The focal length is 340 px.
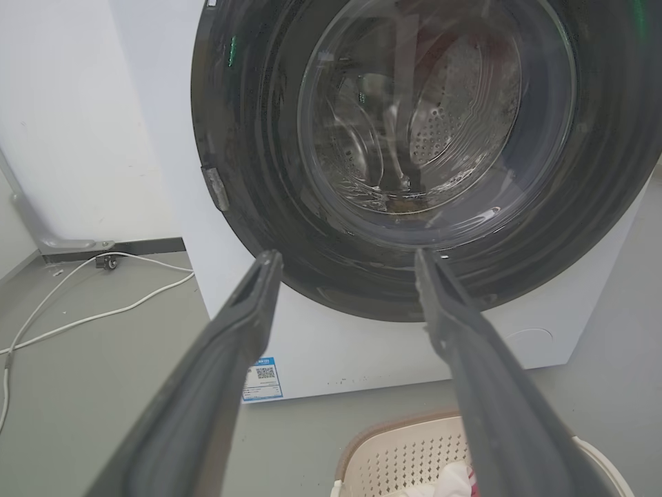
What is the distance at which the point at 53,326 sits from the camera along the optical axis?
2.906ft

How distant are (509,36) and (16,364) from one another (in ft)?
3.68

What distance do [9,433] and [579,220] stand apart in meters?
1.02

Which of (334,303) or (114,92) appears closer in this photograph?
(334,303)

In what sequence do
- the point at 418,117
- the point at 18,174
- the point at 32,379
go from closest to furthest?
the point at 418,117 < the point at 32,379 < the point at 18,174

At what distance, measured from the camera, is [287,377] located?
589mm

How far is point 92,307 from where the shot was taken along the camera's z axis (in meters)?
0.94

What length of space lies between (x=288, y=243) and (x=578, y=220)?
361 mm

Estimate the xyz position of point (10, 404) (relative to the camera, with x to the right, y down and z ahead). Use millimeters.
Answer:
(-644, 313, 698)

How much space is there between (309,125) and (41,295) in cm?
106.2

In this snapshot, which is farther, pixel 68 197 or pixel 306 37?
pixel 68 197

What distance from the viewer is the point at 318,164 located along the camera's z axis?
1.301 feet

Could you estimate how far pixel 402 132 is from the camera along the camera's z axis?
1.370 ft

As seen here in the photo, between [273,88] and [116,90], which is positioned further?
[116,90]

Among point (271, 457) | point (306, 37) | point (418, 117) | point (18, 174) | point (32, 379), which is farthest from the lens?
point (18, 174)

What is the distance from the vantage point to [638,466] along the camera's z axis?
46.9cm

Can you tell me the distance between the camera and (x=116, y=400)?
27.14 inches

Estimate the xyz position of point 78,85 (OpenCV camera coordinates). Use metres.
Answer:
(-0.615, -0.396, 0.833)

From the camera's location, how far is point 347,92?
1.243 ft

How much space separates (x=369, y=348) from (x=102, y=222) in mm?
953

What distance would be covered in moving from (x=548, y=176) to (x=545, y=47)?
0.14 m

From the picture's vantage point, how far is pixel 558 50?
0.32 metres

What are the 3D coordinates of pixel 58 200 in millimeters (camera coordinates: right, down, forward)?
(-797, -141, 1020)
